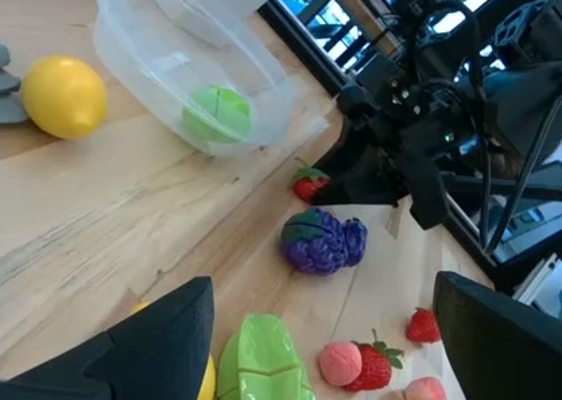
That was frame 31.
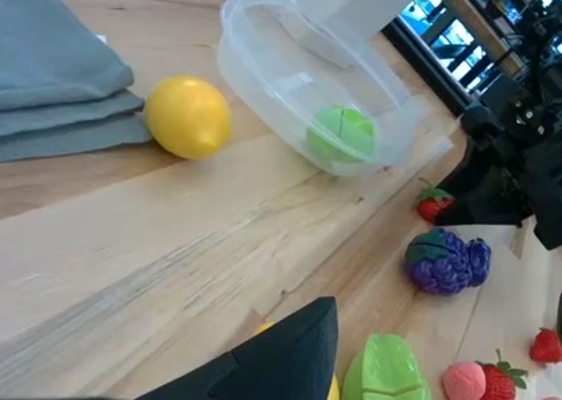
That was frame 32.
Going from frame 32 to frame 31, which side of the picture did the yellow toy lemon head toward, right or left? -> left
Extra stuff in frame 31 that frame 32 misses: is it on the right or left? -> right
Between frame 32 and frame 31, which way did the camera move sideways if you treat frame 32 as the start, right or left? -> right
